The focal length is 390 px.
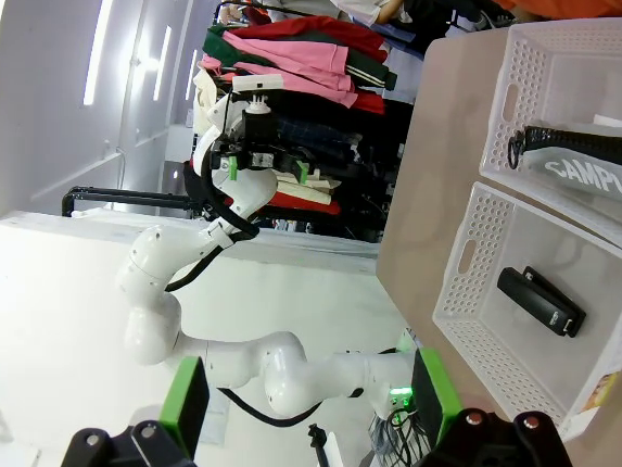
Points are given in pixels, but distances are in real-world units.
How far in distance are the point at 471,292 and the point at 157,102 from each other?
467.5 cm

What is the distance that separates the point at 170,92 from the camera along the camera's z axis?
478.3cm

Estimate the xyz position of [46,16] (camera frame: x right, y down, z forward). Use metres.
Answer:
(-1.667, -1.400, 1.821)

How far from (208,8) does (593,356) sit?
19.355 ft

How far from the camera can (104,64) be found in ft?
9.312

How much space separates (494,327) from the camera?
0.515m

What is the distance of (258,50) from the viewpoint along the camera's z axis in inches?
63.88

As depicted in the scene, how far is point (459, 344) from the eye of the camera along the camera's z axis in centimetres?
48.9

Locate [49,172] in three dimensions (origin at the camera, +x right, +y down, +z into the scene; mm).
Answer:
(-1855, -454, 2350)

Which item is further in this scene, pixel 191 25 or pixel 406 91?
pixel 191 25

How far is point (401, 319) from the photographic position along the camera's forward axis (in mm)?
2137

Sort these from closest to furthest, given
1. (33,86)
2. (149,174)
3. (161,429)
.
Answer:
1. (161,429)
2. (33,86)
3. (149,174)

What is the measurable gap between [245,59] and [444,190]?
131.1 centimetres

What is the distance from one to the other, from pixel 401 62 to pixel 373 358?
1.980m

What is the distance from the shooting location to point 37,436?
1.985m

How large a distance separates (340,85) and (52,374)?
86.96 inches

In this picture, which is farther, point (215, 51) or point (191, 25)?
point (191, 25)

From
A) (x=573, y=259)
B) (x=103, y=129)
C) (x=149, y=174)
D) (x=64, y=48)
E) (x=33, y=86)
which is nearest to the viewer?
(x=573, y=259)

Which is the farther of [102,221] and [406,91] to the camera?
[406,91]

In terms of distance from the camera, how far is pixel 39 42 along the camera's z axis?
1855 mm

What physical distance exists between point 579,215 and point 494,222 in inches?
7.69

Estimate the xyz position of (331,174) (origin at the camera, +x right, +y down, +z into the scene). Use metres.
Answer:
(0.102, -0.292, 1.927)

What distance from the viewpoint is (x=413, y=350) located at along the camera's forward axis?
984 millimetres
